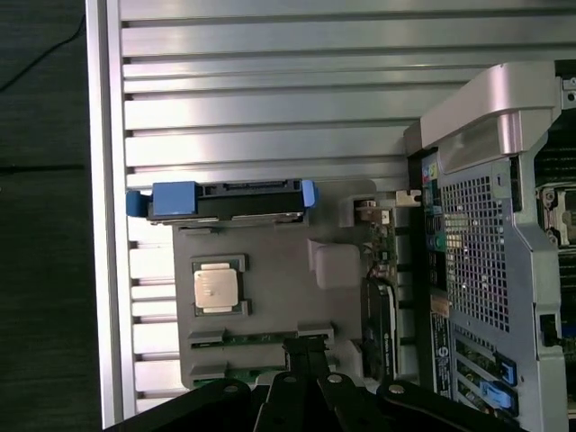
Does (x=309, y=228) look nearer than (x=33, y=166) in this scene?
Yes

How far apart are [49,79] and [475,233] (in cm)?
146.5

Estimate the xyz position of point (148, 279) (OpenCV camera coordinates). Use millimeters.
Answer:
(-148, 64, 379)

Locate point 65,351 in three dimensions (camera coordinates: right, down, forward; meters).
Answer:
(-0.758, 0.449, 1.197)

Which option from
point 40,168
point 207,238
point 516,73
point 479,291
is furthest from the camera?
point 40,168

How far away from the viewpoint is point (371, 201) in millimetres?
337

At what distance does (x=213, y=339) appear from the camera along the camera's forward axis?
34.6 centimetres

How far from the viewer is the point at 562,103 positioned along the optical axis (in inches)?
8.77

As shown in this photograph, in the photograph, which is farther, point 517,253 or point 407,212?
point 407,212

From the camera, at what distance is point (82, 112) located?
4.029 feet

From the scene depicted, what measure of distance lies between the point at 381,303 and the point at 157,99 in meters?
0.311

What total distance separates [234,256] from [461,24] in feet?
1.173

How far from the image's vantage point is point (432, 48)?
392 millimetres

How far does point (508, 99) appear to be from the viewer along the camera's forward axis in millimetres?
220

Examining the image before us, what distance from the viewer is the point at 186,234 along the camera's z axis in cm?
37.1

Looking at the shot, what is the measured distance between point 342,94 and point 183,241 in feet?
0.767

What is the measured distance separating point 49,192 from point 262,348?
118.7 cm

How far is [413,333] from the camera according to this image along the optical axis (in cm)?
37.8

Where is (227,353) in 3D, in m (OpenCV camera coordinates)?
(-0.063, 0.139, 0.369)

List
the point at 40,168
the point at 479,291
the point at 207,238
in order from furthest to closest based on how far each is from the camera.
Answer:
1. the point at 40,168
2. the point at 207,238
3. the point at 479,291

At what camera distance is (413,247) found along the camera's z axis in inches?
14.70

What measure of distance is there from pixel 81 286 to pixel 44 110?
631 millimetres

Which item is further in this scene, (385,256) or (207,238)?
(207,238)
